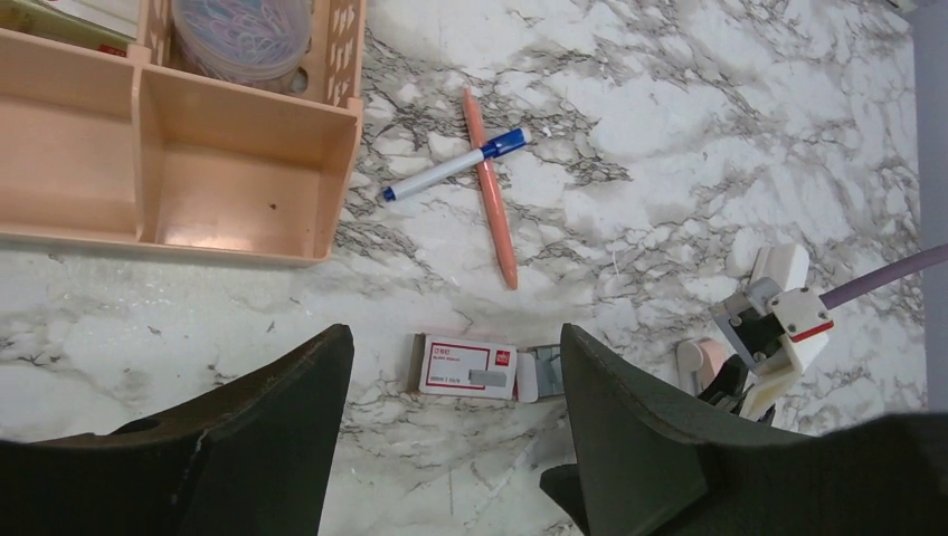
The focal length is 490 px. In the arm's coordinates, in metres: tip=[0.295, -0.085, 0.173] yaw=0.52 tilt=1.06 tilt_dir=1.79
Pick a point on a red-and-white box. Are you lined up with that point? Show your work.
Red-and-white box: at (468, 367)
Spot straight below the gripper: (341, 332)
Gap right in the image ≈ 0.078 m
Gap up in the image ≈ -0.023 m
Image right, in the arm's axes = (cos(yaw), sin(yaw)) = (cos(0.52), sin(0.52)) = (0.868, 0.497)
Image up, in the arm's axes = (-sin(yaw), cos(yaw)) = (-0.497, 0.868)
Move = gap right × image right + gap up × image up = 0.078 × (0.868, 0.497) + (-0.023) × (-0.497, 0.868) = (0.079, 0.019) m
Goal = tip + move = (0.295, -0.085) + (0.079, 0.019) = (0.374, -0.066) m
Distance to move = √(0.079² + 0.019²) = 0.081 m
Lined up (within 0.02 m)? 0.081 ≥ 0.02, so no
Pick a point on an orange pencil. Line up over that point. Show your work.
Orange pencil: at (472, 111)
Spot straight below the gripper: (341, 332)
Gap right in the image ≈ 0.081 m
Gap up in the image ≈ 0.151 m
Image right, in the arm's axes = (cos(yaw), sin(yaw)) = (cos(0.52), sin(0.52)) = (0.868, 0.497)
Image up, in the arm's axes = (-sin(yaw), cos(yaw)) = (-0.497, 0.868)
Move = gap right × image right + gap up × image up = 0.081 × (0.868, 0.497) + 0.151 × (-0.497, 0.868) = (-0.005, 0.171) m
Goal = tip + move = (0.295, -0.085) + (-0.005, 0.171) = (0.290, 0.086) m
Distance to move = √((-0.005)² + 0.171²) = 0.171 m
Lined up to begin with (within 0.02 m)? 0.171 ≥ 0.02, so no
